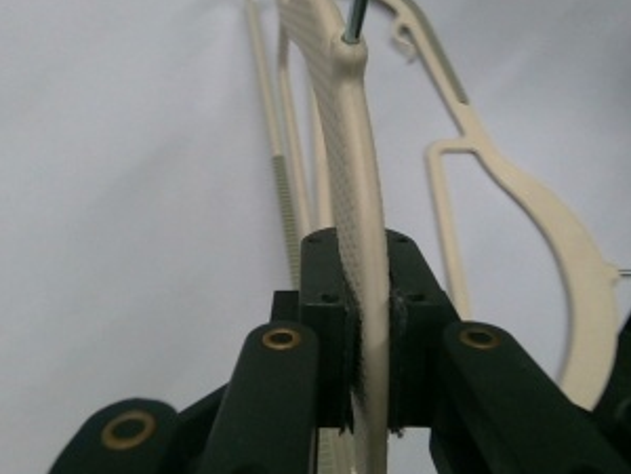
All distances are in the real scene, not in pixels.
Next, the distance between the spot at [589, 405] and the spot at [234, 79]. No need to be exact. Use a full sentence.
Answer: Going straight from the spot at [589, 405] to the spot at [234, 79] covers 229 millimetres.
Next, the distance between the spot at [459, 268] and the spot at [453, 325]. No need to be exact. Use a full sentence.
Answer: Going straight from the spot at [459, 268] to the spot at [453, 325] covers 135 millimetres.
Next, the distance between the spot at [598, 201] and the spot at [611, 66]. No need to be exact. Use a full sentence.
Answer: Going straight from the spot at [598, 201] to the spot at [611, 66] covers 99 millimetres.
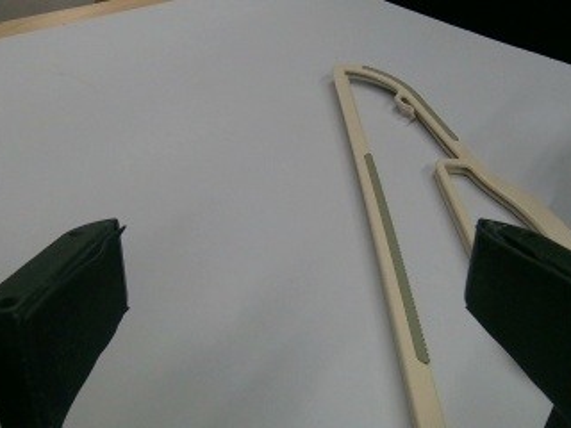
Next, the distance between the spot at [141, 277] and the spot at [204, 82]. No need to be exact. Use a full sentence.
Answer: Going straight from the spot at [141, 277] to the spot at [204, 82] covers 206 millimetres.
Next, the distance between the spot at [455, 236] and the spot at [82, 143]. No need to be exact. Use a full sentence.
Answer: Going straight from the spot at [455, 236] to the spot at [82, 143] covers 255 millimetres.
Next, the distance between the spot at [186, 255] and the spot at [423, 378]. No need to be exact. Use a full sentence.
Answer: Going straight from the spot at [186, 255] to the spot at [423, 378] covers 130 millimetres.
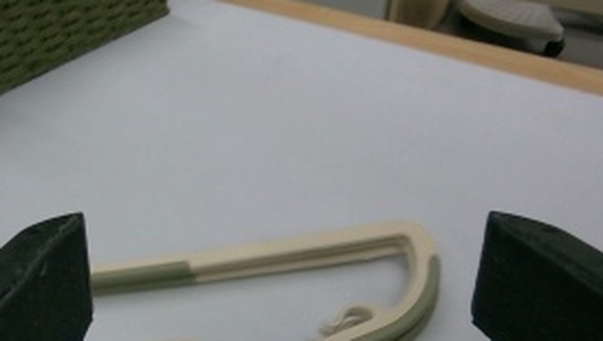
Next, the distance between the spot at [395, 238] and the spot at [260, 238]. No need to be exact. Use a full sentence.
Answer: Going straight from the spot at [395, 238] to the spot at [260, 238] covers 79 millimetres.
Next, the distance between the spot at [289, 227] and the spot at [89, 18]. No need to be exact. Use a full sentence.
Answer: Going straight from the spot at [289, 227] to the spot at [89, 18] covers 326 millimetres.
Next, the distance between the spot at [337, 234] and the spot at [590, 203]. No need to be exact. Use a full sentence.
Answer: Going straight from the spot at [337, 234] to the spot at [590, 203] covers 168 millimetres.
